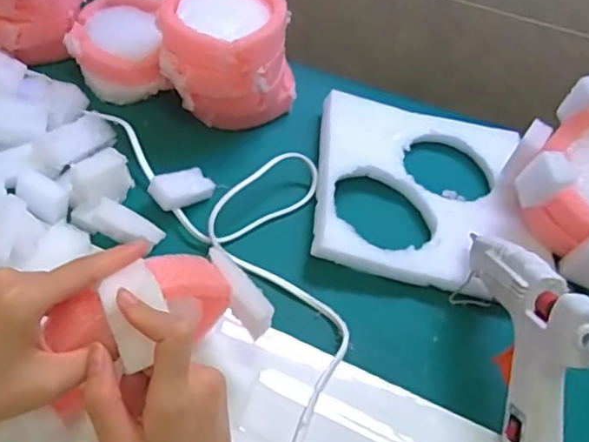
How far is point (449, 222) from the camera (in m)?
0.489
